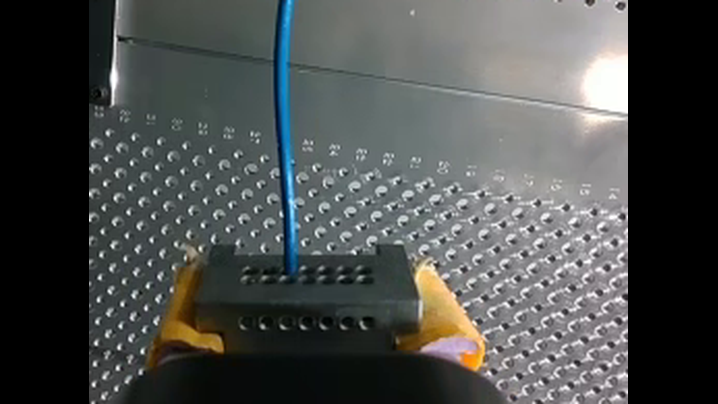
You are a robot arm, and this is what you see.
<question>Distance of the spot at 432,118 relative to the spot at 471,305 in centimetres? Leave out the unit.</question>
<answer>14.8</answer>
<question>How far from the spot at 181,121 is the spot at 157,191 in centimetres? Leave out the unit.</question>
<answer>6.0</answer>
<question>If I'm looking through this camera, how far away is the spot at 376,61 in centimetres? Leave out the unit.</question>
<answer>44.0</answer>
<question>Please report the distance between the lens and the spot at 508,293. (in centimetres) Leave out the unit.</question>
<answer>48.7</answer>
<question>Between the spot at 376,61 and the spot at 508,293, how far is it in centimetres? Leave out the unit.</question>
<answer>20.1</answer>
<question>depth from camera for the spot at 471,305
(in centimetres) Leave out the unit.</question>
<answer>49.1</answer>
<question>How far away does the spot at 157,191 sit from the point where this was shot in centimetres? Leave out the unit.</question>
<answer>47.1</answer>
